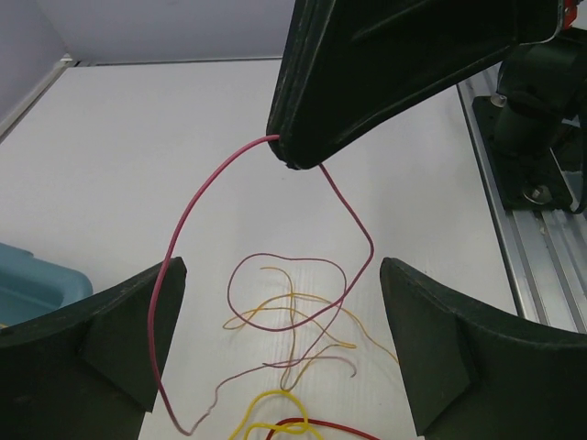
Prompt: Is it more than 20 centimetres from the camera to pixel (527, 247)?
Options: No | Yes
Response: Yes

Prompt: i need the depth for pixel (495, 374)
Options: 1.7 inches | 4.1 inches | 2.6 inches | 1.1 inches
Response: 2.6 inches

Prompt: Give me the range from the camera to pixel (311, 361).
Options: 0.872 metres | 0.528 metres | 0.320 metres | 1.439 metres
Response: 0.320 metres

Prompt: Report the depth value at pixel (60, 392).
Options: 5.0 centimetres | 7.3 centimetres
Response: 7.3 centimetres

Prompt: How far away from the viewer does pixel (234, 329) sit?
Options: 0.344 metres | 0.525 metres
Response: 0.344 metres

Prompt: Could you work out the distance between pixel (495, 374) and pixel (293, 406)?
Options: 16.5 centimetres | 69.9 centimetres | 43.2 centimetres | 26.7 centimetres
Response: 26.7 centimetres

